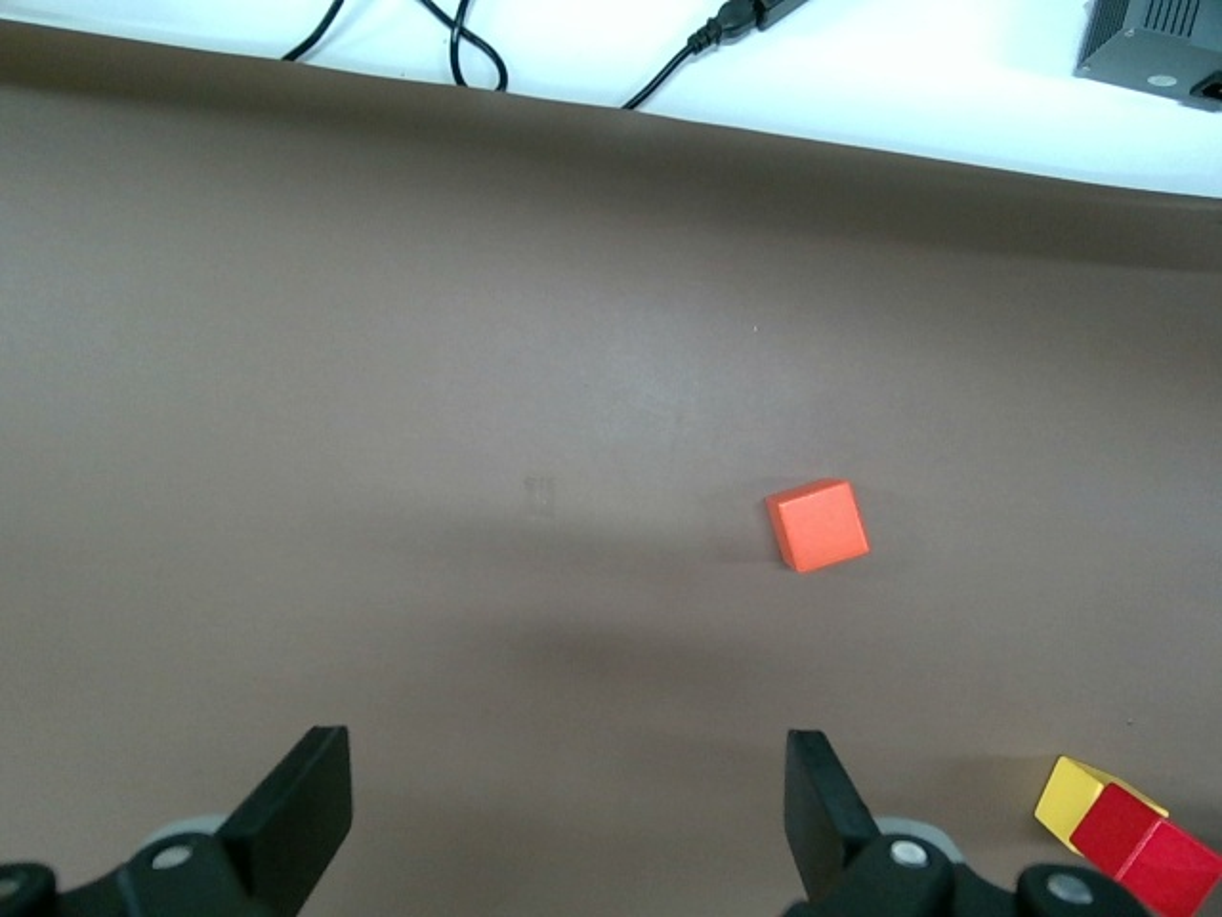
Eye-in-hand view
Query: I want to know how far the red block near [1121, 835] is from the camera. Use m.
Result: 0.455 m
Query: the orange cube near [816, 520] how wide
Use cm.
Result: 5.4 cm
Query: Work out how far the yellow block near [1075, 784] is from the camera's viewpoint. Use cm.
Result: 51.0 cm
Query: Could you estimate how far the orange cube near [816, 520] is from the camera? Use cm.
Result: 48.1 cm
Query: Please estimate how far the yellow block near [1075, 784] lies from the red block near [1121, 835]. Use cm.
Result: 5.6 cm
